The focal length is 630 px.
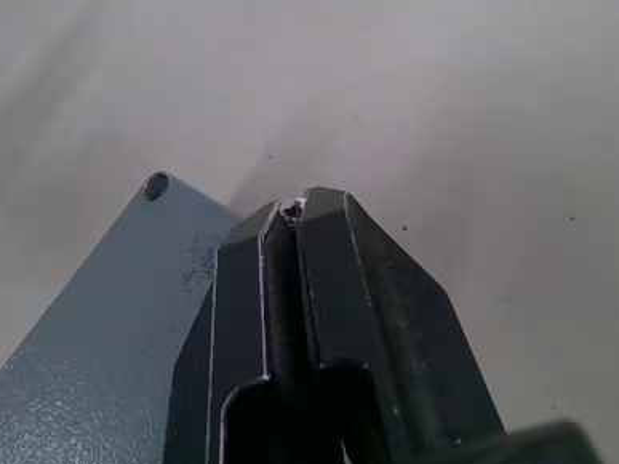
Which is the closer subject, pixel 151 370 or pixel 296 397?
pixel 296 397

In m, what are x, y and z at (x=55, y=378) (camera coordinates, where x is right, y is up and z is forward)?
(-0.047, -0.027, 0.114)

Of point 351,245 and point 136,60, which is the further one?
point 136,60

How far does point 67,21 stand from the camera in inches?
11.04

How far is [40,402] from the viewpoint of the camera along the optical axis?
11.2 cm

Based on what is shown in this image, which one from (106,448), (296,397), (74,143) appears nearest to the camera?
(296,397)

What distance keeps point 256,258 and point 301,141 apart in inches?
4.61

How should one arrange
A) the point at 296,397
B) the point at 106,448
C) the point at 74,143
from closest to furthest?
the point at 296,397, the point at 106,448, the point at 74,143

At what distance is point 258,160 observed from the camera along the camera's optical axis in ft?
0.643

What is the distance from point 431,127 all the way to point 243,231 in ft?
0.336

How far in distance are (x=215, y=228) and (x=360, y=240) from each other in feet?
0.186

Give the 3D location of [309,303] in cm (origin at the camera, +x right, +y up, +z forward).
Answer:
(0.0, -0.8, 7.2)

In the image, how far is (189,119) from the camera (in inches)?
8.53

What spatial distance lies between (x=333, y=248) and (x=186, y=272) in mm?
53

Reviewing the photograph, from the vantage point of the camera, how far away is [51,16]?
0.938 ft

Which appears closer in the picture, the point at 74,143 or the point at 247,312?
the point at 247,312

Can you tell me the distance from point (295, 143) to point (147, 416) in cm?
11.0

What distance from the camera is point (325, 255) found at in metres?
0.075

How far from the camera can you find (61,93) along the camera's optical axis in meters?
0.251

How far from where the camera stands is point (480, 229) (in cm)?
16.7

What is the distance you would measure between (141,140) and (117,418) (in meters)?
0.133

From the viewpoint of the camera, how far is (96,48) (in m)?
0.262

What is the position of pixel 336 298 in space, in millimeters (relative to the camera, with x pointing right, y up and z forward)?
(3, -7, 69)
